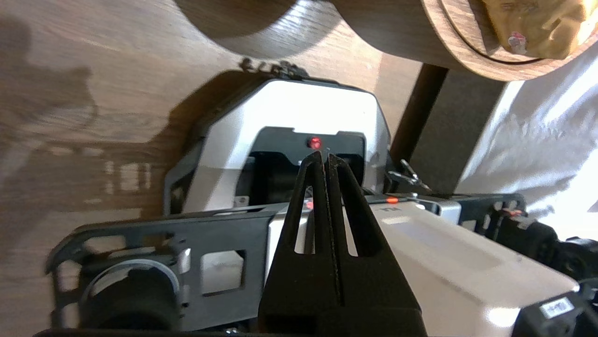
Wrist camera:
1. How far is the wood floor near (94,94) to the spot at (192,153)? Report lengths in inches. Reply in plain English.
Roughly 12.8 inches in a straight line.
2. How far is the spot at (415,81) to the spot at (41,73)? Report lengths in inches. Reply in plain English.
Roughly 41.1 inches in a straight line.
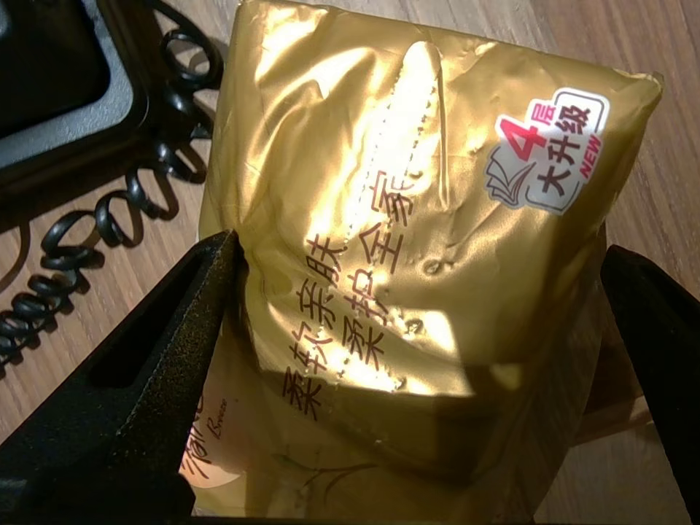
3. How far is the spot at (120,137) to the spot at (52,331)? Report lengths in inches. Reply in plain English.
Roughly 3.7 inches in a straight line.
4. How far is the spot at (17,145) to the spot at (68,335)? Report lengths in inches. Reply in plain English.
Roughly 3.3 inches in a straight line.
